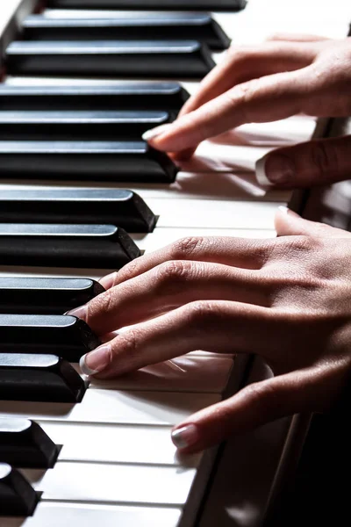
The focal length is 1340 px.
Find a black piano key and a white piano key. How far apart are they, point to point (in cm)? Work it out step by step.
Black piano key: pixel (110, 58), depth ≈ 60.2 cm
White piano key: pixel (114, 483), depth ≈ 42.6 cm
Offset across the image ≈ 16.2 cm
Depth offset = 60.2 - 42.6 = 17.6 cm
Straight-line distance = √(offset across the image² + depth offset²) = √(16.2² + 17.6²) = 23.9 cm
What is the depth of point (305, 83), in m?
0.548
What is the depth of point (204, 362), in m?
0.465
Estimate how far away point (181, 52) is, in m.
0.595
